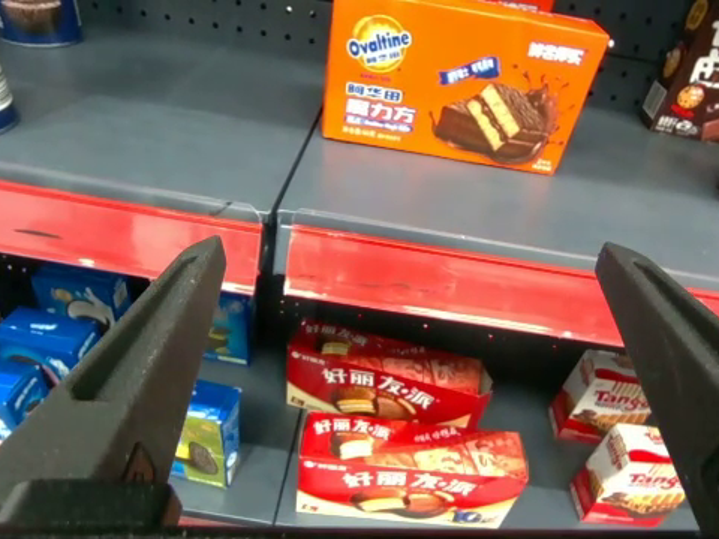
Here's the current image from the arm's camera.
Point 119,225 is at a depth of 28.3 centimeters.
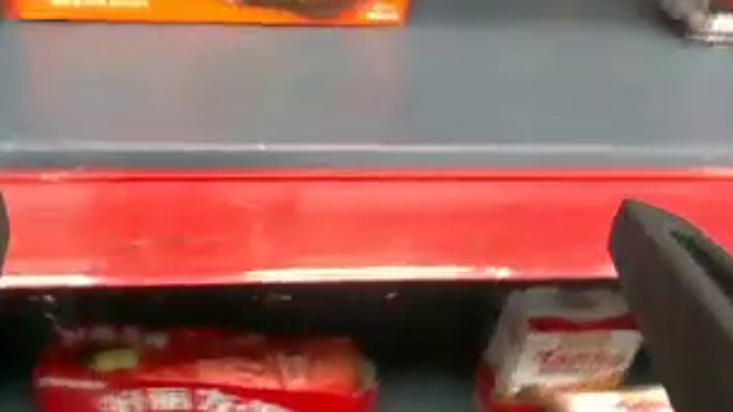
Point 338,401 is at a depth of 60.1 centimeters.
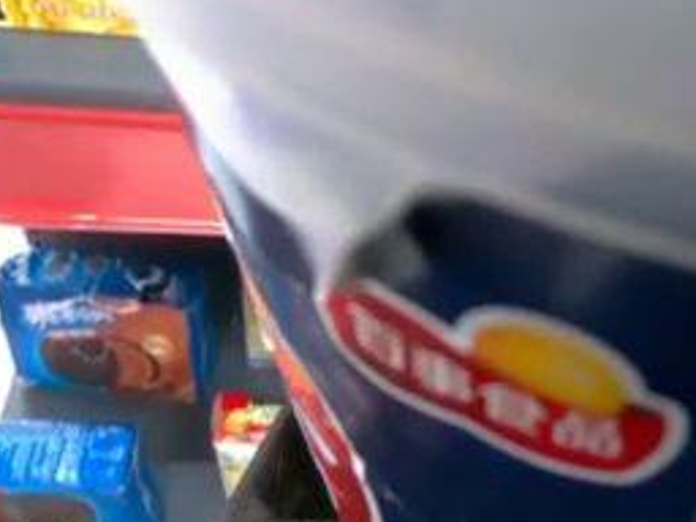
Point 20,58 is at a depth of 32.4 centimeters.
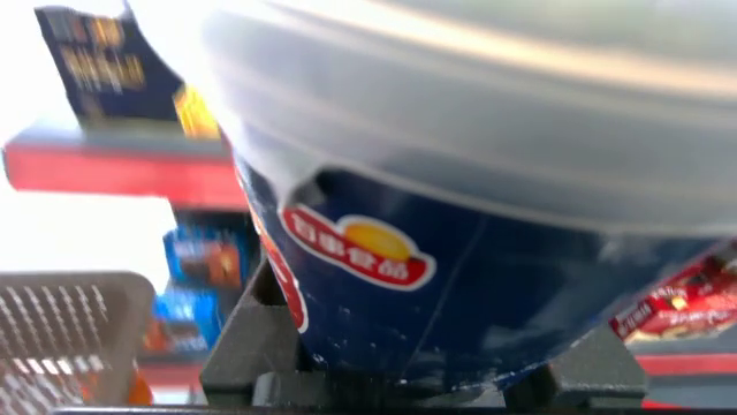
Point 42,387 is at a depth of 28.8 centimeters.
